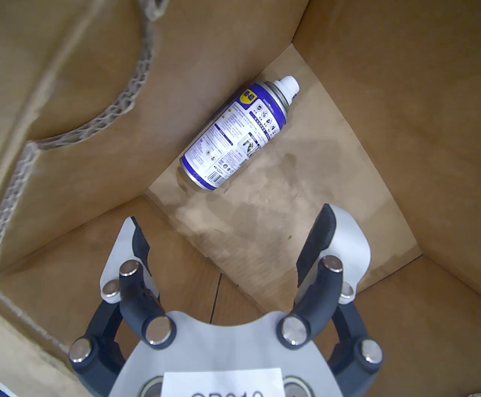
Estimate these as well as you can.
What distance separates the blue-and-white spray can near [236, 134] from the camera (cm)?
14.8

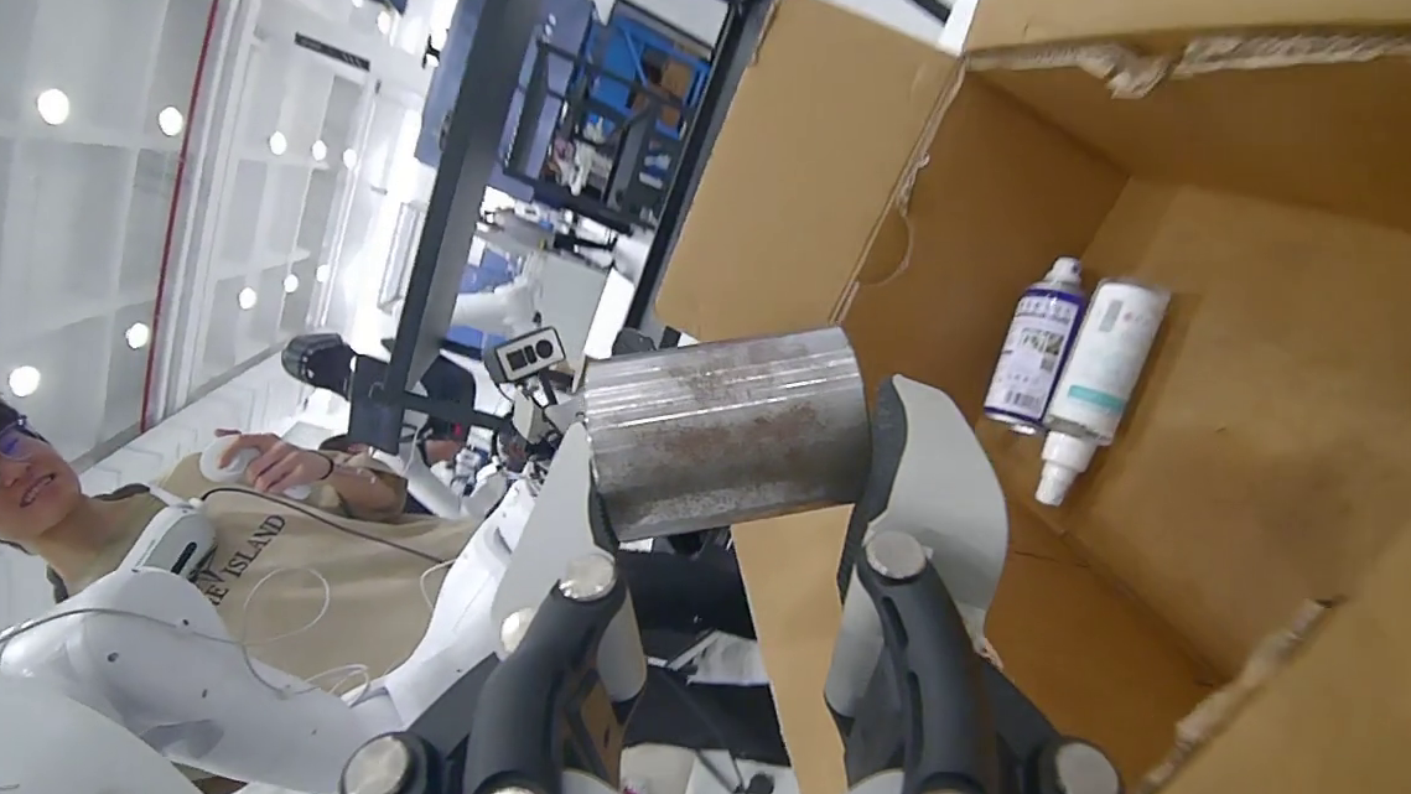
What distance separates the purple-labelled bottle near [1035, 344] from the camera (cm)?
38.4

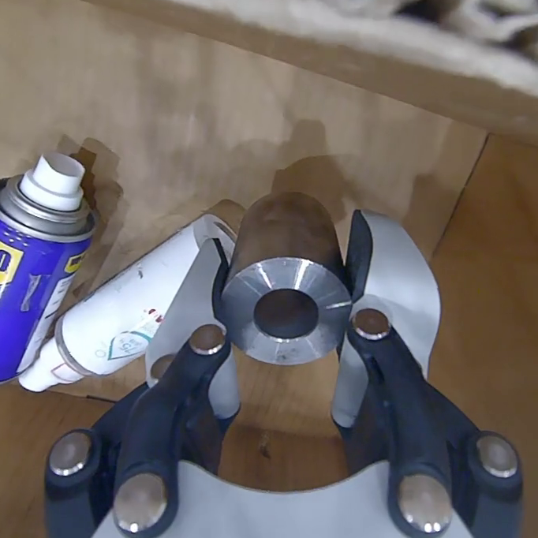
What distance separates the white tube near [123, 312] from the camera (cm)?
16.4

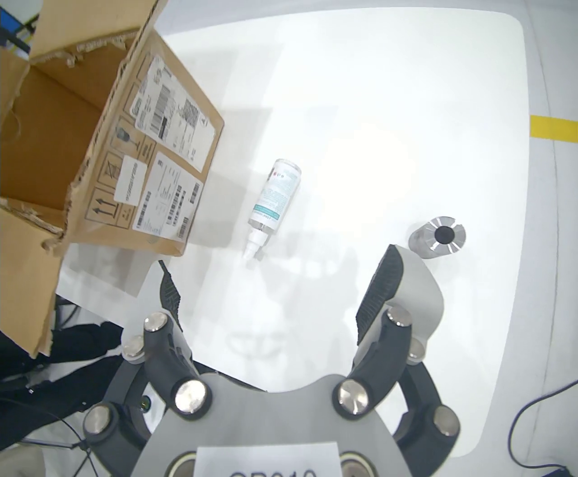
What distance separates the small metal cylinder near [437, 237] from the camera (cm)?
21.0

